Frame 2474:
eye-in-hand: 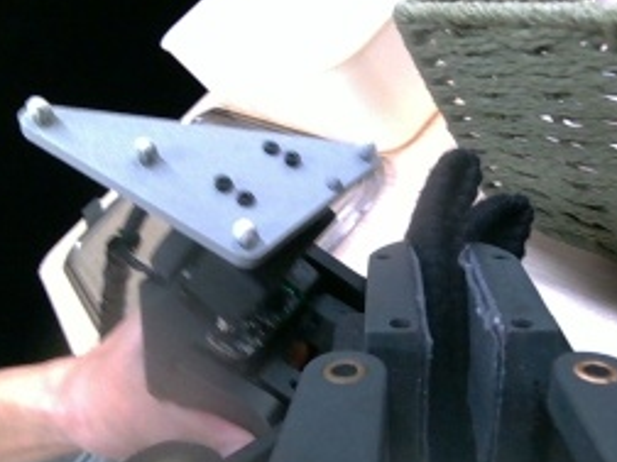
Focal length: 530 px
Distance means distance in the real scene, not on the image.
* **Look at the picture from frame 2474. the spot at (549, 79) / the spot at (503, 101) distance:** 1.1 inches
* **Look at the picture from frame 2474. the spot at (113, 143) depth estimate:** 5.7 inches
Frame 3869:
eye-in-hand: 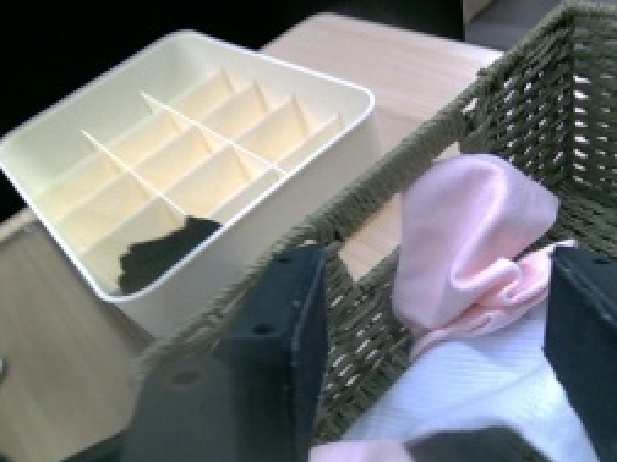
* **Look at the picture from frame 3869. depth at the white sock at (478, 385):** 8.6 inches
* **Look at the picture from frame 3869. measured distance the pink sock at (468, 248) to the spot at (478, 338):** 1.7 inches
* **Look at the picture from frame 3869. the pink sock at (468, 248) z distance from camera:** 8.7 inches
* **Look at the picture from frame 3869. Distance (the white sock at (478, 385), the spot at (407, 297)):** 2.0 inches
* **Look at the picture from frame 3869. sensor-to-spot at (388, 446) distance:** 8.1 inches
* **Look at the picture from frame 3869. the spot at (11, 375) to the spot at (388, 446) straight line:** 11.8 inches
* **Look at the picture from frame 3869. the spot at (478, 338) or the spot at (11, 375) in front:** the spot at (478, 338)
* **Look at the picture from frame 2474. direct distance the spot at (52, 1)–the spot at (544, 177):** 49.5 inches
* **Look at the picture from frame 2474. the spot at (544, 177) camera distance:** 7.9 inches
